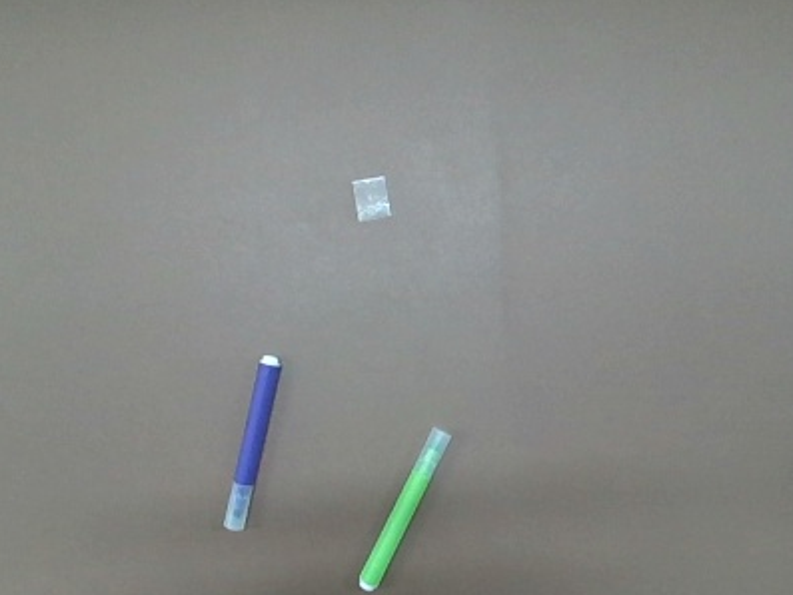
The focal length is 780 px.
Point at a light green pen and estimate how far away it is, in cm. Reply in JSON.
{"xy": [404, 510], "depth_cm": 56.8}
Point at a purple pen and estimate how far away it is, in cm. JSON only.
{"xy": [252, 444], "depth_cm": 57.2}
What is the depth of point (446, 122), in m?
0.558
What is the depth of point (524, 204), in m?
0.560
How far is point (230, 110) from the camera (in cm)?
56.3
